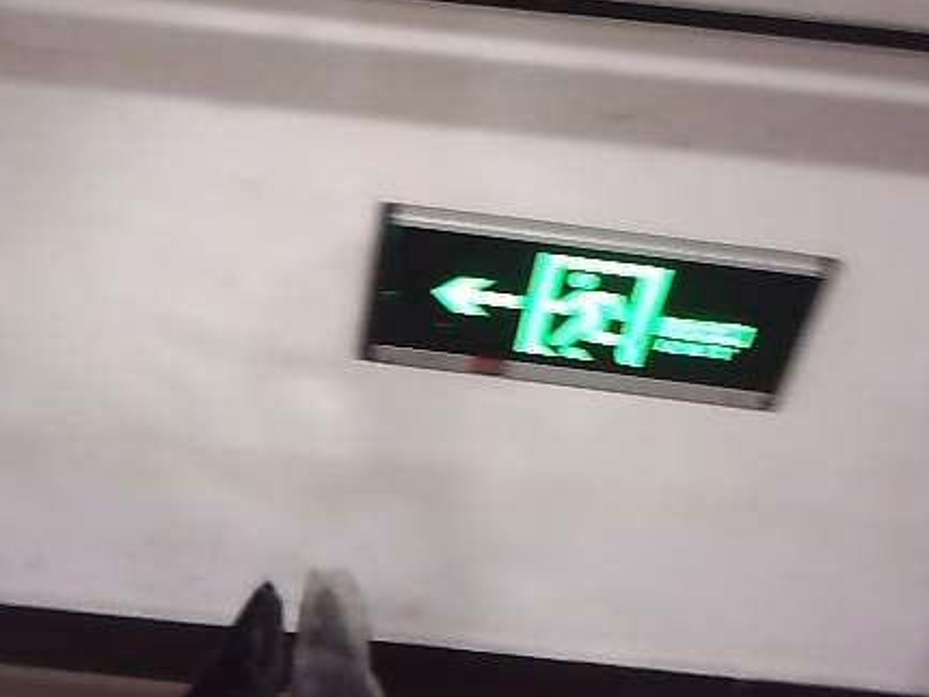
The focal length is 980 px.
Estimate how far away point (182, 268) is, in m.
0.70
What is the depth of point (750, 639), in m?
1.03
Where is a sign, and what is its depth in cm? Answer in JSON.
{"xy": [655, 342], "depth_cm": 79.0}
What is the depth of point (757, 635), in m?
1.03
